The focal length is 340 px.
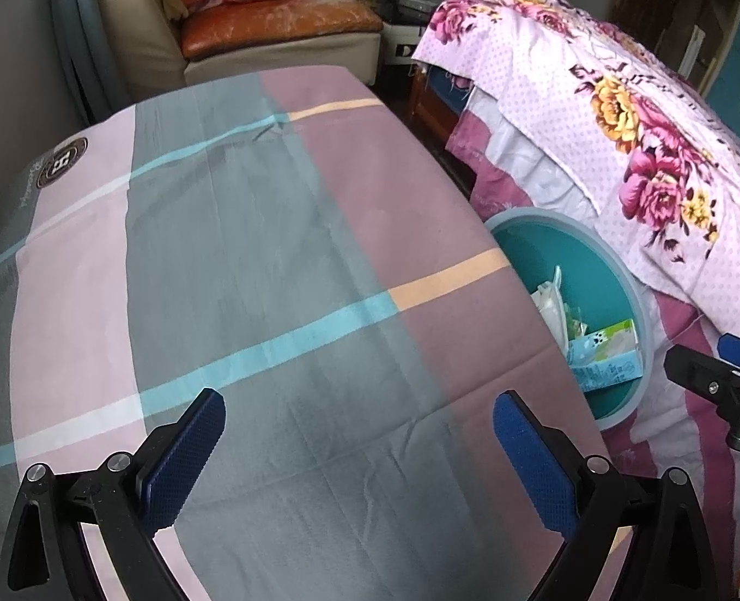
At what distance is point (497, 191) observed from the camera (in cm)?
60.0

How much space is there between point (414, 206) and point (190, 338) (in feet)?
0.562

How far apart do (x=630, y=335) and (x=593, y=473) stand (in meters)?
0.278

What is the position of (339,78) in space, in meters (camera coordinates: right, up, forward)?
(-0.033, 0.260, 0.330)

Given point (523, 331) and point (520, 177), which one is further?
point (520, 177)

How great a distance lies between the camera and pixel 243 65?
2.556ft

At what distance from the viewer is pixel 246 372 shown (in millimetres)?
166

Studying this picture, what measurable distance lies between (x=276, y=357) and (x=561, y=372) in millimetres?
172

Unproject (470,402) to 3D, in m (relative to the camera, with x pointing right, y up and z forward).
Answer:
(0.055, -0.055, 0.170)

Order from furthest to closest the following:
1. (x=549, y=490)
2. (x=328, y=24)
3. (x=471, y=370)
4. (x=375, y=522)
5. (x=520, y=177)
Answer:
1. (x=328, y=24)
2. (x=520, y=177)
3. (x=471, y=370)
4. (x=375, y=522)
5. (x=549, y=490)

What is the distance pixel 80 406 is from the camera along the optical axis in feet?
0.461

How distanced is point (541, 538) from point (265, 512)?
0.151 m

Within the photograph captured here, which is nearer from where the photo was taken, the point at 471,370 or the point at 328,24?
the point at 471,370

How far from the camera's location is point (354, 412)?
16.2cm

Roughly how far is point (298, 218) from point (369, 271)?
0.062 m

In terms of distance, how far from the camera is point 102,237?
199mm

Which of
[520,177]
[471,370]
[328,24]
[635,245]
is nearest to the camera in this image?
[471,370]

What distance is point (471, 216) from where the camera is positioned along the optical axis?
0.234 meters

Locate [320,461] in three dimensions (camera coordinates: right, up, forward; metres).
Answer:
(-0.023, -0.078, 0.149)

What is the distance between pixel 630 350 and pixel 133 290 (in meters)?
0.410

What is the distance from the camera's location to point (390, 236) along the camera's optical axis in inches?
8.50

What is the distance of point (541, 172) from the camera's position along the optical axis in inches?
19.55

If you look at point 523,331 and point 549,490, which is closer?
point 549,490
